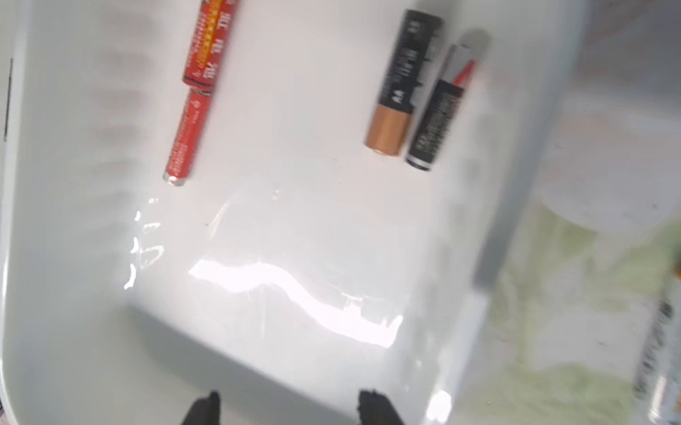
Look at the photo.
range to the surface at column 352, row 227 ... 0.201 m
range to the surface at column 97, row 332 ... 0.233 m
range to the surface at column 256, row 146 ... 0.202 m
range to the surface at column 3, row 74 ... 0.235 m
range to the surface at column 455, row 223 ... 0.191 m
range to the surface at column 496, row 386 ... 0.205 m
